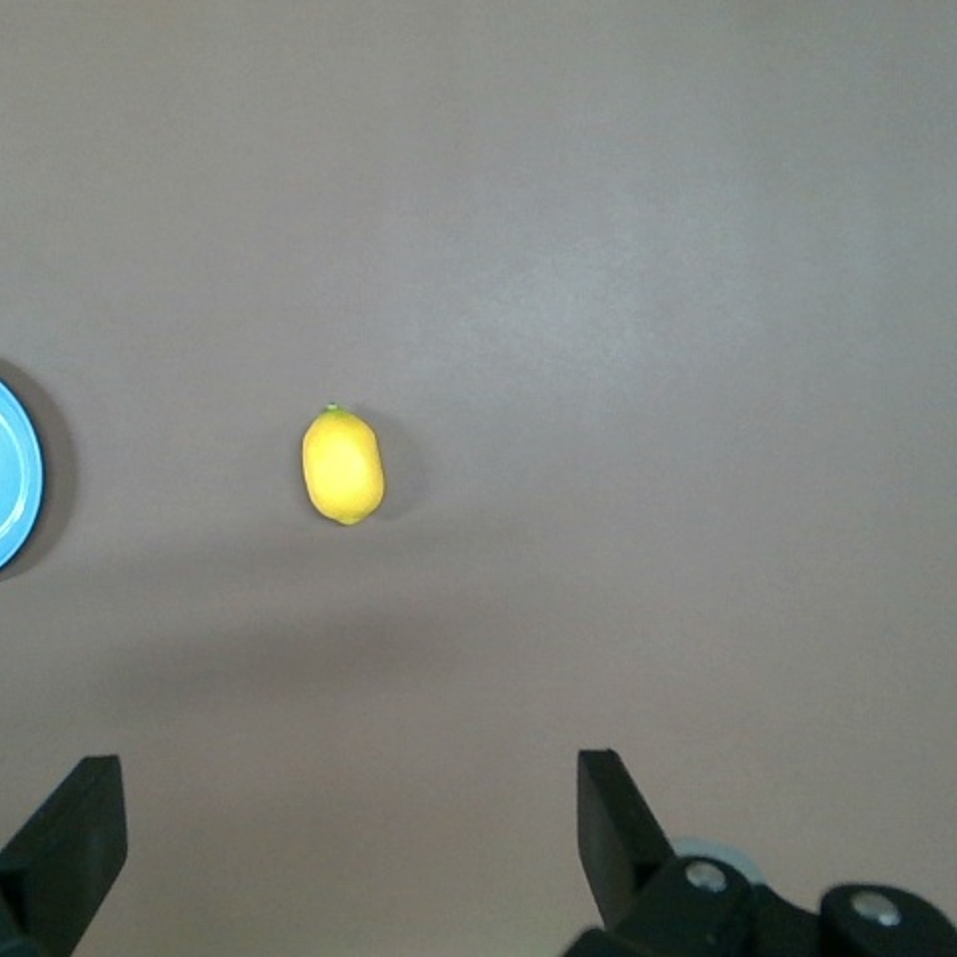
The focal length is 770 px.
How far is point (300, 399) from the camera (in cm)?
62.3
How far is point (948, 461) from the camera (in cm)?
59.5
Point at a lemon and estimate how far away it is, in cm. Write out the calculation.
Pixel: (339, 447)
Opposite edges: (332, 405), (352, 522)
Size in the image = sqrt((352 - 332)^2 + (522 - 405)^2) = 119 px
Physical size: about 9.1 cm
Distance from the camera = focal length * physical size / size in the image = 770 * 9.1 / 119 = 58.9 cm
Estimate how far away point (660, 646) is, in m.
0.62
